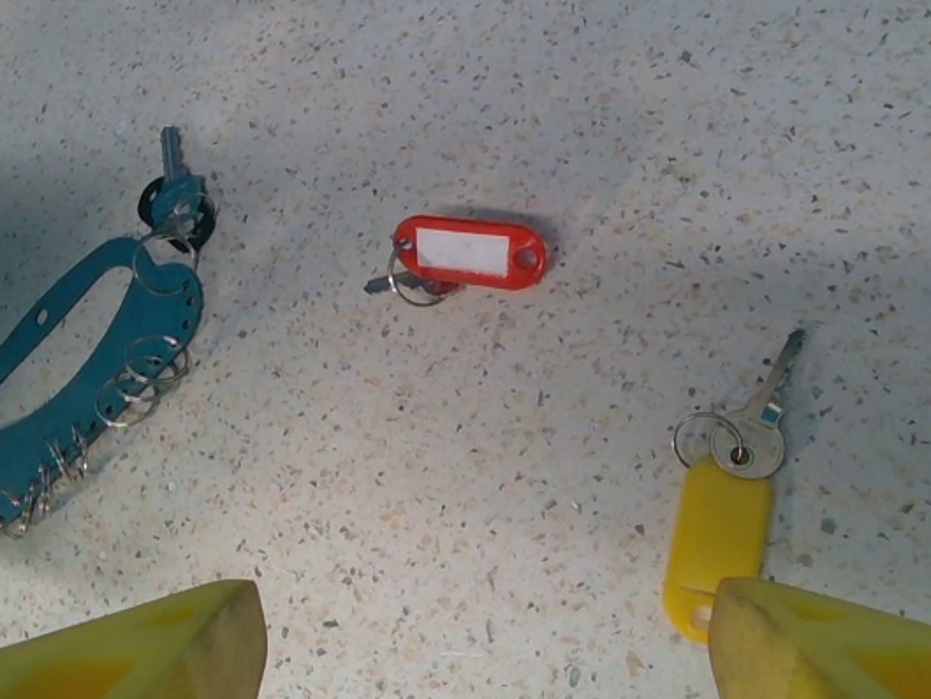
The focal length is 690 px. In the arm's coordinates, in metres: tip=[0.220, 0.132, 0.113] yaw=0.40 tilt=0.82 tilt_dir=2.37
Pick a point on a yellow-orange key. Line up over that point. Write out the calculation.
Yellow-orange key: pixel (722, 529)
Where the gripper would land: (635, 586)
Gap right in the image ≈ 0.025 m
Gap up in the image ≈ 0.015 m
Image right, in the arm's axes = (cos(yaw), sin(yaw)) = (cos(0.40), sin(0.40)) = (0.921, 0.389)
Image up, in the arm's axes = (-sin(yaw), cos(yaw)) = (-0.389, 0.921)
Move = gap right × image right + gap up × image up = 0.025 × (0.921, 0.389) + 0.015 × (-0.389, 0.921) = (0.017, 0.024) m
New position = tip + move = (0.220, 0.132) + (0.017, 0.024) = (0.237, 0.156) m
Distance to move = √(0.017² + 0.024²) = 0.029 m
Lined up before moving (within 0.02 m)? 0.029 ≥ 0.02, so no
